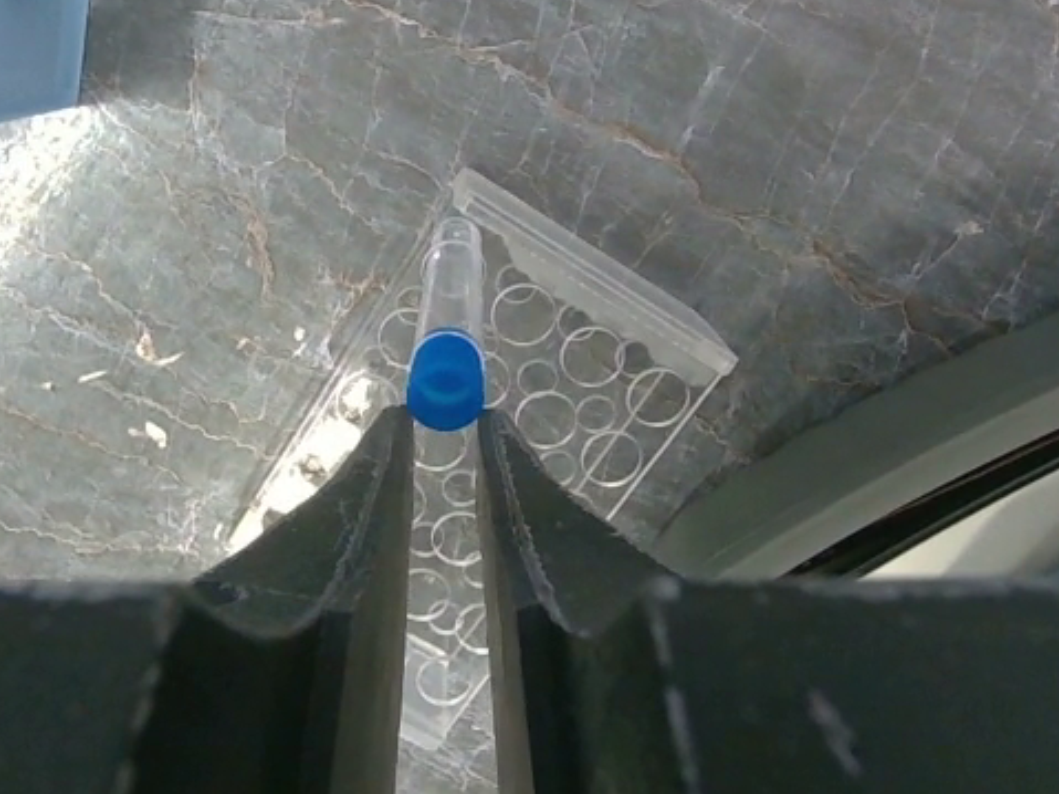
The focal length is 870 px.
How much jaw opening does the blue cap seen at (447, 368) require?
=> The blue cap seen at (447, 368) has a width of 12 millimetres.
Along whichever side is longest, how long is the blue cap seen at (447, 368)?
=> The actual length of the blue cap seen at (447, 368) is close to 18 millimetres.
